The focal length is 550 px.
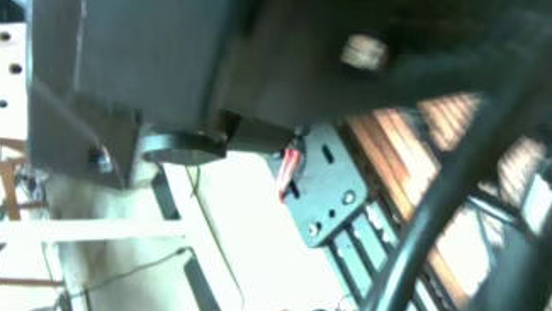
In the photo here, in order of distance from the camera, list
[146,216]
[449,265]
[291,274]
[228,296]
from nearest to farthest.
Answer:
[449,265] → [291,274] → [228,296] → [146,216]

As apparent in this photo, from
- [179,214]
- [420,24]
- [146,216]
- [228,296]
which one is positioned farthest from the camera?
[146,216]

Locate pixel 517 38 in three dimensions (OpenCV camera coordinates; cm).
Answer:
(4.5, -2.2, 9.7)

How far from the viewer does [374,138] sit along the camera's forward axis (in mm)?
382

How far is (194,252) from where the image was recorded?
2.02 m

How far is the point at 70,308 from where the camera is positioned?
279.8cm

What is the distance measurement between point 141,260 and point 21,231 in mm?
768

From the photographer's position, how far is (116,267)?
247.3 centimetres

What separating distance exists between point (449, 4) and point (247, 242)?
5.725 ft

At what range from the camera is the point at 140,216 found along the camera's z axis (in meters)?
2.27

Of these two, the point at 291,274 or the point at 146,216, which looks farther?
the point at 146,216

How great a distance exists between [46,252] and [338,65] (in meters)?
3.15

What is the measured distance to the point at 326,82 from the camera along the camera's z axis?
96mm

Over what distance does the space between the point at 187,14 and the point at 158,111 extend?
14mm

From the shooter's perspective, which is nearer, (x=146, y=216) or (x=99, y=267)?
(x=146, y=216)

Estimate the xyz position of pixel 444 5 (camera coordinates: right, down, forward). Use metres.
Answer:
(0.029, -0.025, 0.090)

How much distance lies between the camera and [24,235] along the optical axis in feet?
5.25

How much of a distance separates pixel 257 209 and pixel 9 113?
1489 mm

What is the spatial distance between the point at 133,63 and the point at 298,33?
0.096 ft

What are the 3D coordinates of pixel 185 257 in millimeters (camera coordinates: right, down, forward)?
(-310, 364, 2073)

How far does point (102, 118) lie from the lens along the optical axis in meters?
0.07

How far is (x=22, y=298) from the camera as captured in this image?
2771mm

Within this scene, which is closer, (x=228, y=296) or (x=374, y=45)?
(x=374, y=45)
